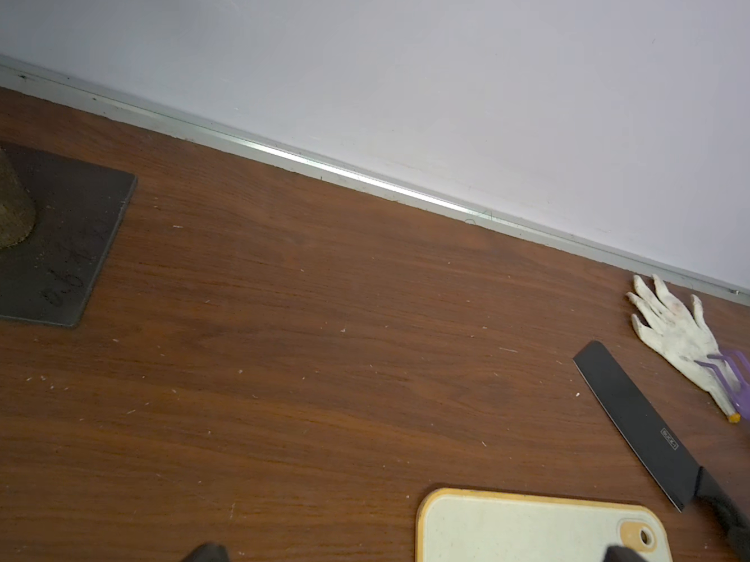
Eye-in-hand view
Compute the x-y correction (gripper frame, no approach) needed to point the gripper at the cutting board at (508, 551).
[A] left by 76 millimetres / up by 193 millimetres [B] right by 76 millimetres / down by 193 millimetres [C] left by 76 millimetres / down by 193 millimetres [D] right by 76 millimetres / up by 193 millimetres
B
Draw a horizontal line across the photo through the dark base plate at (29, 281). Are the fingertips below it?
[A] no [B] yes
B
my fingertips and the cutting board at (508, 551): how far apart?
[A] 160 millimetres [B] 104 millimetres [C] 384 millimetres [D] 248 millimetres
D
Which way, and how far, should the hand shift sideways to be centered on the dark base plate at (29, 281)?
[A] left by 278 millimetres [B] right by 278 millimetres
A
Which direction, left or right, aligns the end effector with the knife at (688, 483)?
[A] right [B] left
A
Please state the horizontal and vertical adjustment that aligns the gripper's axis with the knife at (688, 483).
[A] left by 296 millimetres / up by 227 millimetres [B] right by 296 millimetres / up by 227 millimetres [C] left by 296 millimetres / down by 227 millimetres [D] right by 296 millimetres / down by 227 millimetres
D
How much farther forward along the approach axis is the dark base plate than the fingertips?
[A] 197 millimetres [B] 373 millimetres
A
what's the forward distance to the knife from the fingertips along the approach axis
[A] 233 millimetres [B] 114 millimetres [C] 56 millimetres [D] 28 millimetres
A
